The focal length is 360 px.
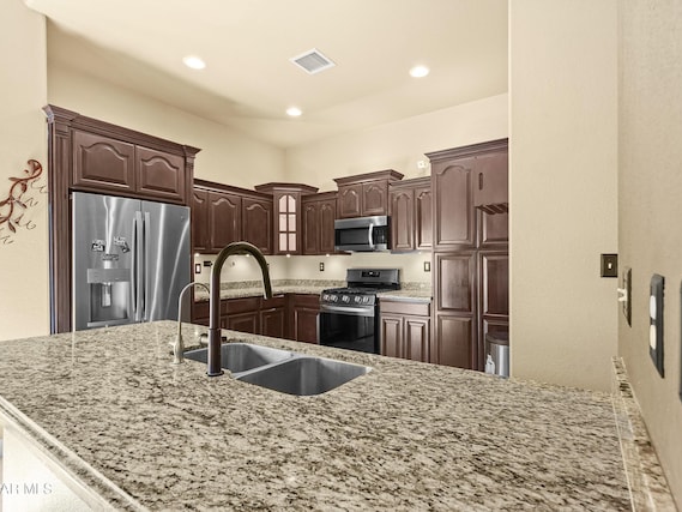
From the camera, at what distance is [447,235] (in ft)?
10.8

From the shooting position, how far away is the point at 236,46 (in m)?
2.90

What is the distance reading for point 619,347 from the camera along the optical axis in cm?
127

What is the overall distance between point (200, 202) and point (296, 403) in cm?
357

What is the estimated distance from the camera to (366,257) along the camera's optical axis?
15.4ft

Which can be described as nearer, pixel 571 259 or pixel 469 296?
pixel 571 259

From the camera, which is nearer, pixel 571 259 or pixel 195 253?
pixel 571 259

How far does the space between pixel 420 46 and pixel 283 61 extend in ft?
3.78

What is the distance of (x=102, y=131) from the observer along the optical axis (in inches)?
111

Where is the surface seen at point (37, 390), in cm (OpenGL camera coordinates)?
(-78, -35, -97)

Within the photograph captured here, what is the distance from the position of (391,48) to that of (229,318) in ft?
9.85

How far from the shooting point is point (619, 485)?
521 millimetres

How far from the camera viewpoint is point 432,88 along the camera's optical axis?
358 cm

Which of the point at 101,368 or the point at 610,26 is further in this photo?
the point at 610,26

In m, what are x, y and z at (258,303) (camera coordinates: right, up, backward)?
(-0.96, -0.56, -4.25)

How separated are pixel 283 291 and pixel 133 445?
3.91m

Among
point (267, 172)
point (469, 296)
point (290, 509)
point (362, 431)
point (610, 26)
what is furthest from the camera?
point (267, 172)

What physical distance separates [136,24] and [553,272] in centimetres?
314

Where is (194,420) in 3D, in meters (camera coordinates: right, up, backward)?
(-0.31, -0.35, -0.77)

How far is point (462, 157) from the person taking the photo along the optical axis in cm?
321

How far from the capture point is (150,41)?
284 cm

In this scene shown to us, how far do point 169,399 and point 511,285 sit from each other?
4.52 ft

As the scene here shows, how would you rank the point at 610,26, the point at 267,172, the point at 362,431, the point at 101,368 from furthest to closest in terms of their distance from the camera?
1. the point at 267,172
2. the point at 610,26
3. the point at 101,368
4. the point at 362,431
